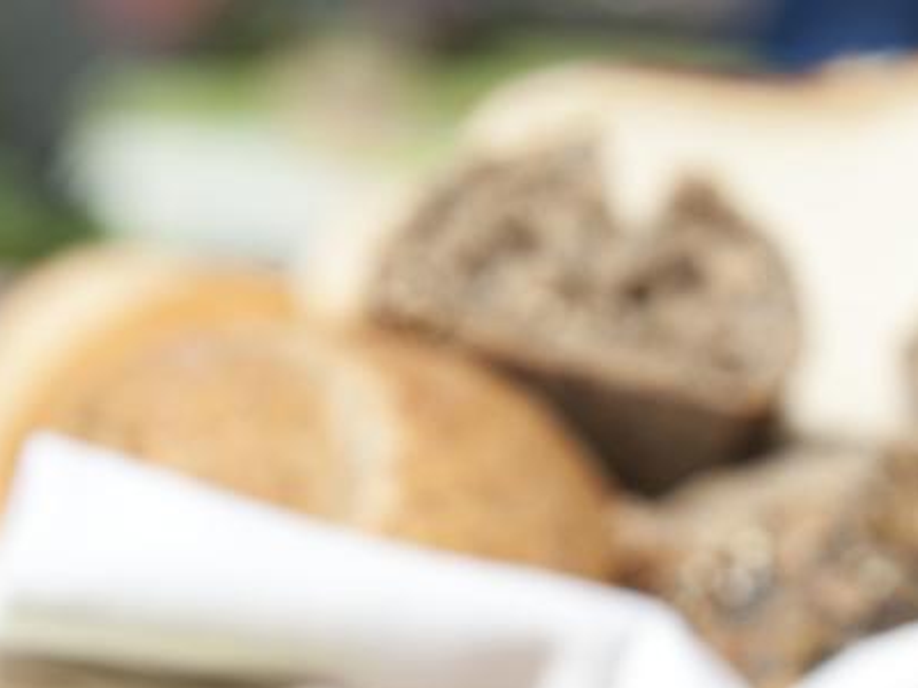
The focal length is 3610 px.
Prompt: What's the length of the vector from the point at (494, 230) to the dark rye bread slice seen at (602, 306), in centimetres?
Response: about 2.3 cm

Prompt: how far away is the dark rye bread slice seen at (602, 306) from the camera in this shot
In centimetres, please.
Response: about 61.5 cm

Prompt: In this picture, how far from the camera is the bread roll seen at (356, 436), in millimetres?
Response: about 546 mm

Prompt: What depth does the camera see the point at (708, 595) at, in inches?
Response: about 22.3 in

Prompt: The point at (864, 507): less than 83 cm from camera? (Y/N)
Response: Y

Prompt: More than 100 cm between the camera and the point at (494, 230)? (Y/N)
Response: N

